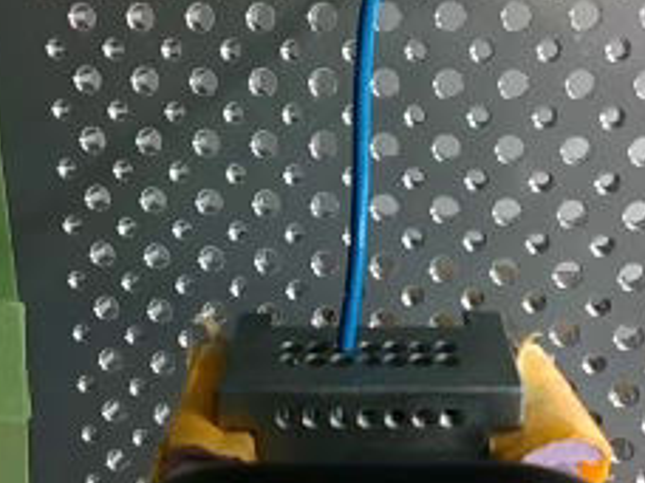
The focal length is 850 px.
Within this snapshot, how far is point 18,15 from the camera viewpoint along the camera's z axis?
28.9 centimetres

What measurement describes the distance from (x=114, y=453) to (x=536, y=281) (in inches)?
6.71

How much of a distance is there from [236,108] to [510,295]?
0.360ft

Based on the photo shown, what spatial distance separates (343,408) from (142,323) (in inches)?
8.00

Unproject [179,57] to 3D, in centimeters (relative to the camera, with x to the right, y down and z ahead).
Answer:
(-4.6, -6.0, 28.1)

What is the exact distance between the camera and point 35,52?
11.45 inches

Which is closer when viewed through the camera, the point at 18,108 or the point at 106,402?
the point at 18,108

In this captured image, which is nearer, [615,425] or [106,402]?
[615,425]

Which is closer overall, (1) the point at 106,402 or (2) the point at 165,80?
(2) the point at 165,80

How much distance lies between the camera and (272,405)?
11.6 cm

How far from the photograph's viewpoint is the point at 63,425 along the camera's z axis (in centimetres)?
32.4

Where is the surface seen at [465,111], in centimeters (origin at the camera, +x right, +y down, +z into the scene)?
(4.5, -4.1, 26.7)

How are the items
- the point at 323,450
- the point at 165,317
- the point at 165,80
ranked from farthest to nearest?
the point at 165,317 → the point at 165,80 → the point at 323,450

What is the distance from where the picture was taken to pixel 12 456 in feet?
1.087

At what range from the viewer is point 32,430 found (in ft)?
1.073

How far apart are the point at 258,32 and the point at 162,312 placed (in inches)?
4.10

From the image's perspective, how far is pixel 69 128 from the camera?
0.295m

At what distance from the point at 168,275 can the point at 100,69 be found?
73 millimetres

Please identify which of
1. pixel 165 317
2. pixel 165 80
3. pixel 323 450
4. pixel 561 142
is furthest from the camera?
pixel 165 317

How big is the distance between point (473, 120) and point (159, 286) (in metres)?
0.123

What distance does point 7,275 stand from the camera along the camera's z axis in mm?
313

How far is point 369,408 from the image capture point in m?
0.115

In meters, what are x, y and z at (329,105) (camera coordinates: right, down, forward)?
(0.002, -0.044, 0.276)
